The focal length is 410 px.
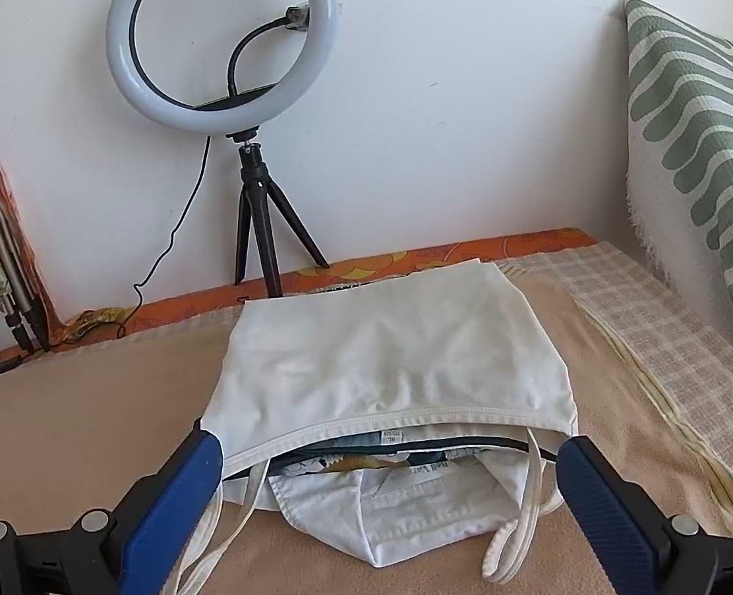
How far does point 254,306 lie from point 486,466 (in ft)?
0.756

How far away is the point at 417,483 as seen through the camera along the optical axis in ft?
0.818

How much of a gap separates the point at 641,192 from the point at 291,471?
0.581m

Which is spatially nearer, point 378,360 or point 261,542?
point 261,542

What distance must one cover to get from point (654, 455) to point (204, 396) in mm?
393

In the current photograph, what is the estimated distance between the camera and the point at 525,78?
47.9 centimetres

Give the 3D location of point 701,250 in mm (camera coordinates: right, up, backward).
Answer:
(453, 72, -412)

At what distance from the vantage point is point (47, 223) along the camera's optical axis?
45.4cm

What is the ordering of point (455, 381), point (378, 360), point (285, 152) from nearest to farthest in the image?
point (455, 381) < point (378, 360) < point (285, 152)

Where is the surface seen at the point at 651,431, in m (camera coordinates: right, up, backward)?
(0.226, -0.104, -0.251)

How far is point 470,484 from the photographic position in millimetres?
243

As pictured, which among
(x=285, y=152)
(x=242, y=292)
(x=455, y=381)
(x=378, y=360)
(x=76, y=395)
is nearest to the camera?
(x=455, y=381)

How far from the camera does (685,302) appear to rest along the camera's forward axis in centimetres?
39.1

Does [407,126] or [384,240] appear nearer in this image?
[407,126]

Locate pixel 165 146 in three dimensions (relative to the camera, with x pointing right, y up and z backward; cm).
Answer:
(-25.9, 19.6, -45.1)

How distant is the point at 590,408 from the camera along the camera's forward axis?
0.934ft

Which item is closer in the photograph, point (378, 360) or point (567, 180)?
point (378, 360)

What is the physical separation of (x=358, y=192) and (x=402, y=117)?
4.60 inches

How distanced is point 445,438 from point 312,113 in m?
0.413

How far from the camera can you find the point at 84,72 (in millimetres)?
368

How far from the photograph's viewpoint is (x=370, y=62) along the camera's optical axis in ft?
1.472

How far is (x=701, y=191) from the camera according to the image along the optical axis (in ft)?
1.310

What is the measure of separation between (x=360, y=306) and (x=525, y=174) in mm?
372
